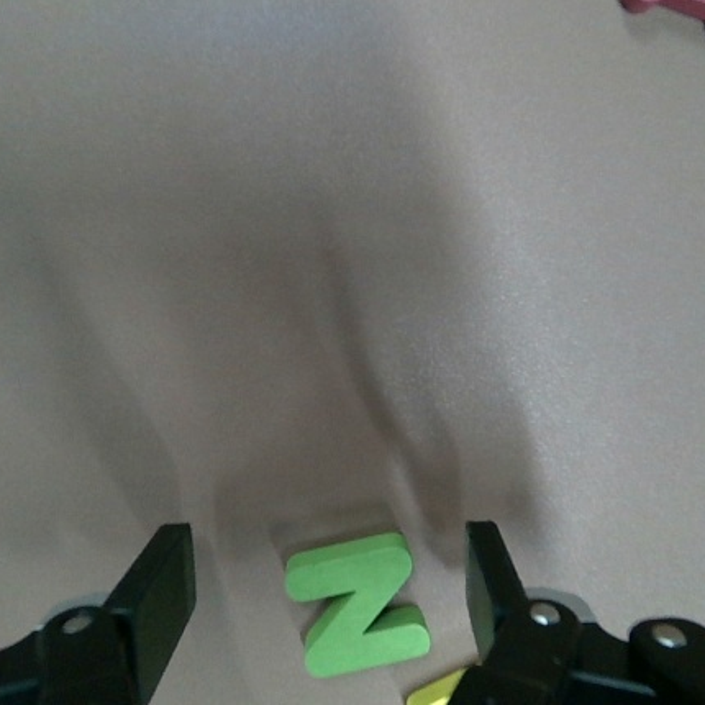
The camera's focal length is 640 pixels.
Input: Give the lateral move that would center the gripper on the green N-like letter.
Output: 0.8 centimetres right
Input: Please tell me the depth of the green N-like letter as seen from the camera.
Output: About 15.3 centimetres
